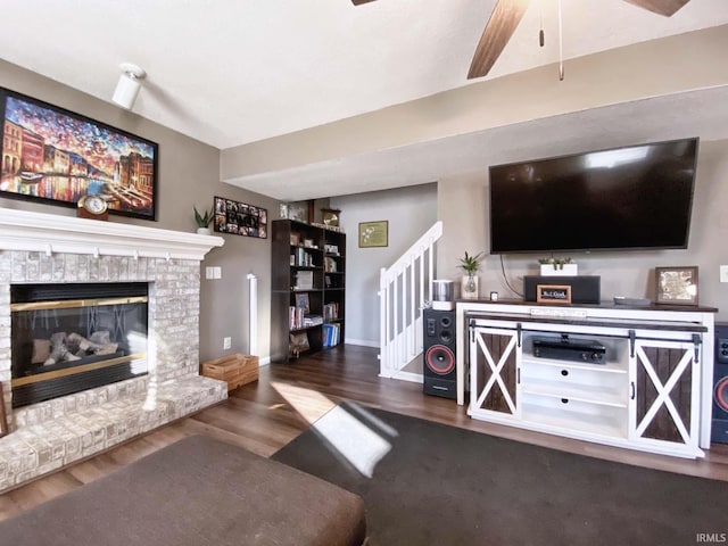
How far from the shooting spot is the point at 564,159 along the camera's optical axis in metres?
2.34

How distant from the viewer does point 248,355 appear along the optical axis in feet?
11.5

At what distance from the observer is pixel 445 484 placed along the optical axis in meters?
1.69

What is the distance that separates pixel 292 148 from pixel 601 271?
2912 mm

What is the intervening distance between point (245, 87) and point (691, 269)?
3.46 meters

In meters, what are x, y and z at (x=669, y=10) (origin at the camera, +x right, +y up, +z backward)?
(1.24, 1.07, -1.26)

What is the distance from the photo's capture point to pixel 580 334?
7.61 feet

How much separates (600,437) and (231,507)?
2.35 meters

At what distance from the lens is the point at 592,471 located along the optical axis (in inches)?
70.4

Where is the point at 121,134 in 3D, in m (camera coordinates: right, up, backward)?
(-1.98, 1.13, -2.53)

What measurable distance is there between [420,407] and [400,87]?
252 centimetres

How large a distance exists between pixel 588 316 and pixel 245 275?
10.9ft

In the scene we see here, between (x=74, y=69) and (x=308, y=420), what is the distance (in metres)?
2.95

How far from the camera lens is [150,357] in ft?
8.88

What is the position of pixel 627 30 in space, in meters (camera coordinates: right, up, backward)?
(1.45, 1.34, -1.70)

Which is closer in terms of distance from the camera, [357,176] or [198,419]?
[198,419]

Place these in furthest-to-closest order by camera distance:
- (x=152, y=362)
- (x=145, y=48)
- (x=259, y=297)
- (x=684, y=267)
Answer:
(x=259, y=297) → (x=152, y=362) → (x=684, y=267) → (x=145, y=48)

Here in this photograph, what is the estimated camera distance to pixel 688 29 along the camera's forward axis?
1697 mm

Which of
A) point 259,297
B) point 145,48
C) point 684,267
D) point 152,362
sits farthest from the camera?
point 259,297

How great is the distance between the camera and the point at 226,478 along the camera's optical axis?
1.05 metres

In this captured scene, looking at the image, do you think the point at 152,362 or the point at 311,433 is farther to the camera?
the point at 152,362

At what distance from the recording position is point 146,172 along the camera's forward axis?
8.85 ft

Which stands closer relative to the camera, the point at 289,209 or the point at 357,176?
the point at 357,176
